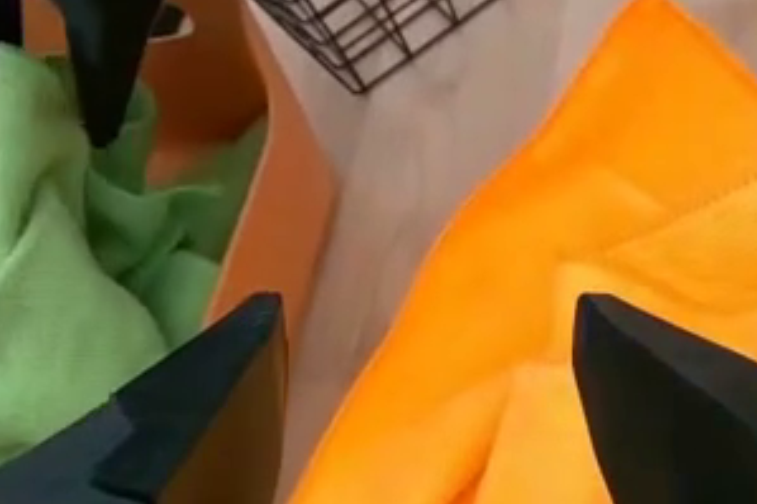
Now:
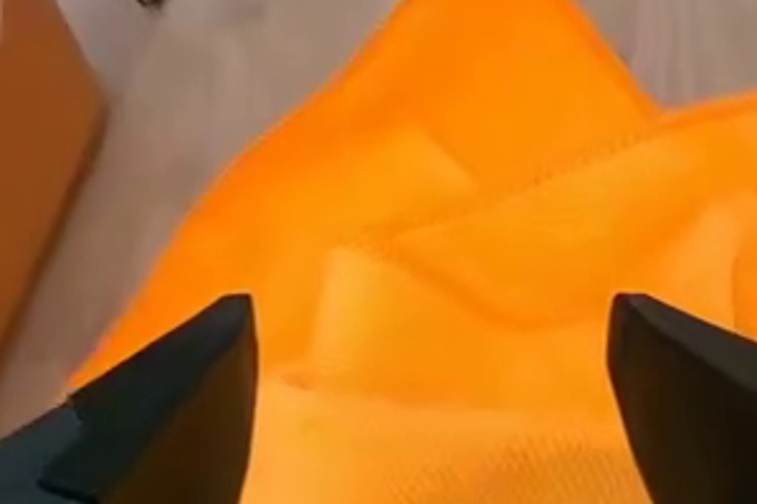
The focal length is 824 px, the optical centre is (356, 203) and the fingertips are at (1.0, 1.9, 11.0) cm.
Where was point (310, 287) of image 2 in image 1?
[542, 294]
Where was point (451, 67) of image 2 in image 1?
[629, 115]
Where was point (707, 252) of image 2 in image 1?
out of view
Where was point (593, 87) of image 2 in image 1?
[751, 117]
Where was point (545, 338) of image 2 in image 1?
[744, 320]
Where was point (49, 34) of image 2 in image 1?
[298, 123]
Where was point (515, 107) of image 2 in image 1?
[687, 141]
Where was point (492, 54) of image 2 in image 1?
[662, 101]
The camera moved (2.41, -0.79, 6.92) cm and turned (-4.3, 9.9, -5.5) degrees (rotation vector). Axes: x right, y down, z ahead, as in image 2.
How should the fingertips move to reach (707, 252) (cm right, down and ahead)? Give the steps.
Match in image 1: out of view, so can't triangulate
Estimated depth ≈ 20.0 cm
Right of the camera = (x - centre x) · depth / focal length = (707 - 356) · 20.0 / 824 = 8.5 cm
Down from the camera = (y - centre y) · depth / focal length = (252 - 203) · 20.0 / 824 = 1.2 cm
From the fingertips = (right, down, depth) - fingertips = (8.5, 1.2, 20.0) - (1.0, 1.9, 11.0) = (7.5, -0.7, 9.0) cm
Between the fingers? no
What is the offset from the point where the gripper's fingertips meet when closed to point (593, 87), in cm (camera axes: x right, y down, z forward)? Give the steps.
Match in image 1: (751, 117)
Lens distortion: small
Without the rotation = (751, 117) rotated by (4.3, -9.9, 5.5) degrees = (599, 91)
Disparity in x = 599 - 593 = 6 px, too small to triangulate
Estimated depth ≈ 26.1 cm
Right of the camera = (x - centre x) · depth / focal length = (593 - 356) · 26.1 / 824 = 7.5 cm
Down from the camera = (y - centre y) · depth / focal length = (87 - 203) · 26.1 / 824 = -3.7 cm
From the fingertips = (right, down, depth) - fingertips = (7.5, -3.7, 26.1) - (1.0, 1.9, 11.0) = (6.5, -5.6, 15.1) cm
Between the fingers? no
